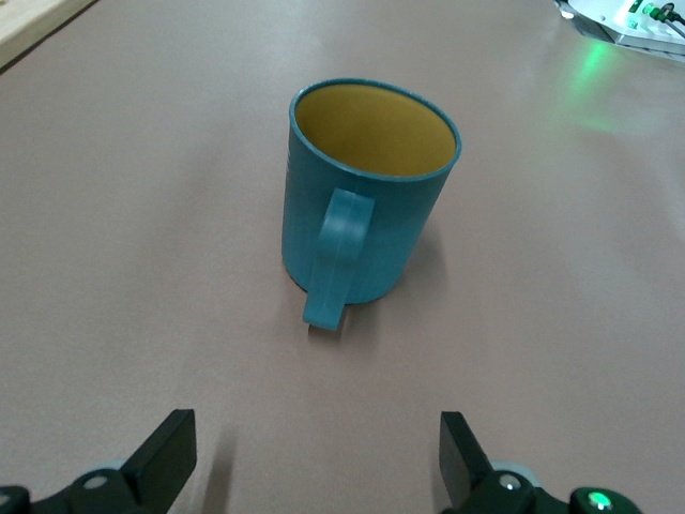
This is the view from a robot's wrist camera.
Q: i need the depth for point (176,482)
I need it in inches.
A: Estimated at 5.2 in.
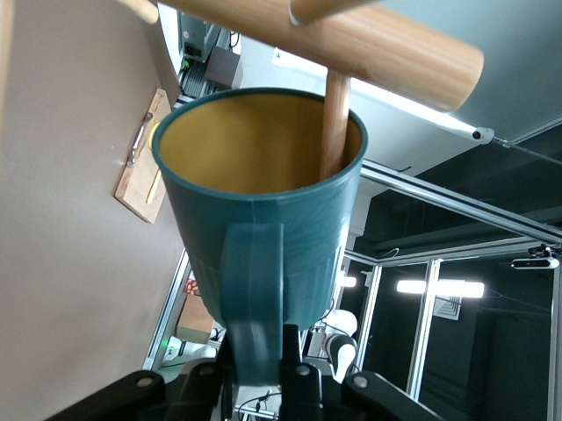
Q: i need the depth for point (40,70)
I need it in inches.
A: Estimated at 13.2 in.
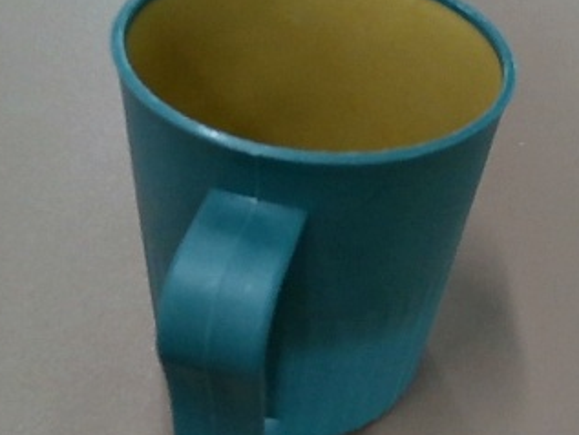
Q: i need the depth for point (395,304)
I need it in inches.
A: Estimated at 5.8 in.
